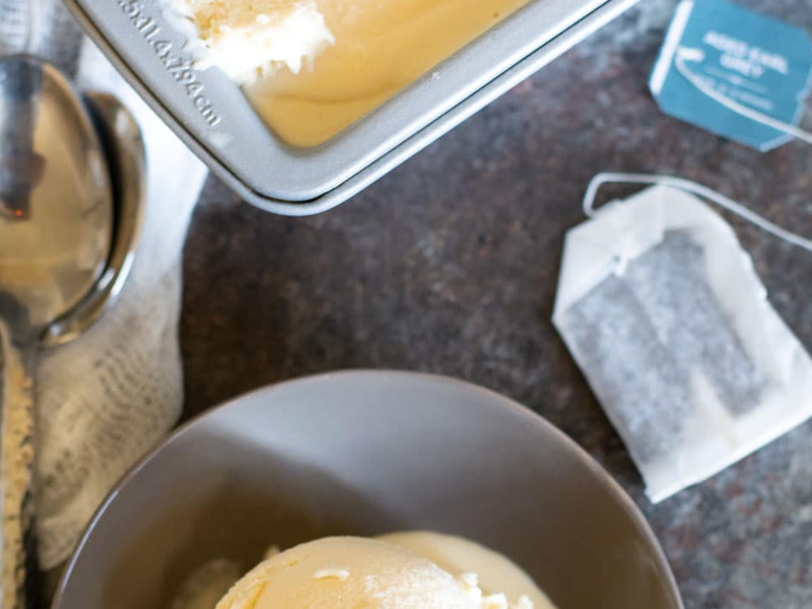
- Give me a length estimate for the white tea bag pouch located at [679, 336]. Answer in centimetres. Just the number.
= 6.9
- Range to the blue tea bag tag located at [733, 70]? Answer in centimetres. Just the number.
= 37.5
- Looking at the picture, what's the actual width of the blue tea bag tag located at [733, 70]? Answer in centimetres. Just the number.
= 3.7
